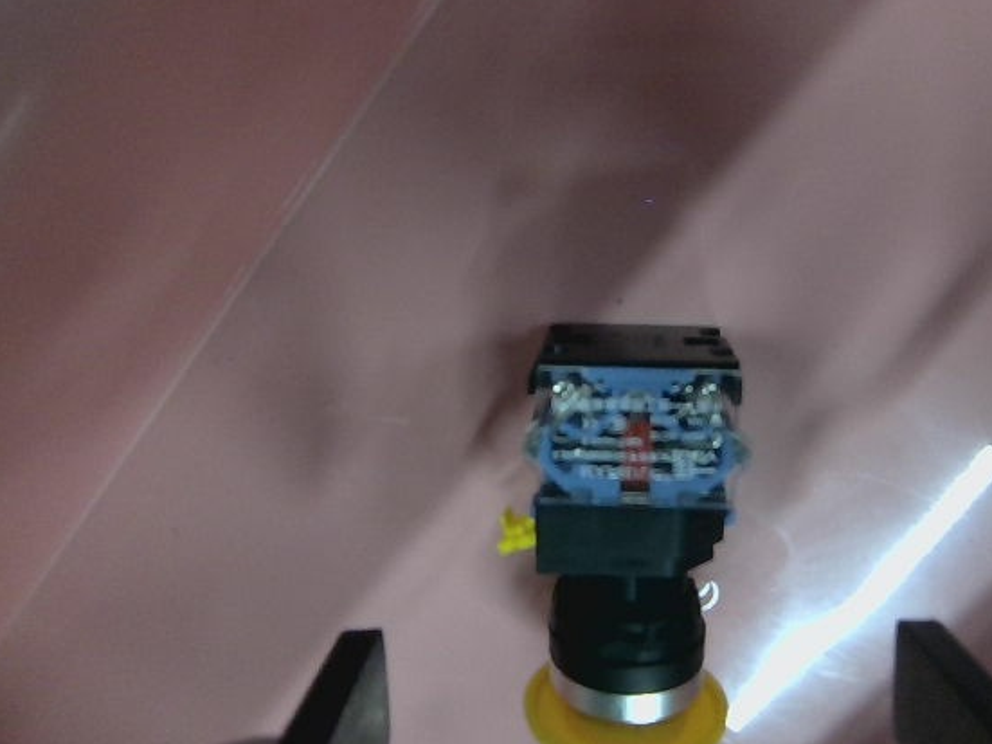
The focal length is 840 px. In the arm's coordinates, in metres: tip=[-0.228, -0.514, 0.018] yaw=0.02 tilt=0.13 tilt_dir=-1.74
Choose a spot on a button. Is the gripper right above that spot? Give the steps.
Button: pixel (632, 503)
Spot straight below the gripper: (634, 644)
Gap right in the picture: about 0.000 m
Gap up in the picture: about 0.036 m
Picture right, in the arm's axes = (cos(yaw), sin(yaw)) = (cos(0.02), sin(0.02)) = (1.000, 0.020)
Picture up, in the arm's axes = (-sin(yaw), cos(yaw)) = (-0.020, 1.000)
Move = gap right * picture right + gap up * picture up = 0.000 * (1.000, 0.020) + 0.036 * (-0.020, 1.000) = (-0.001, 0.036) m
Target = tip + move = (-0.228, -0.514) + (-0.001, 0.036) = (-0.229, -0.478) m
Distance to move = sqrt((-0.001)^2 + 0.036^2) = 0.036 m
Lined up (within 0.02 m)? 0.036 >= 0.02, so no
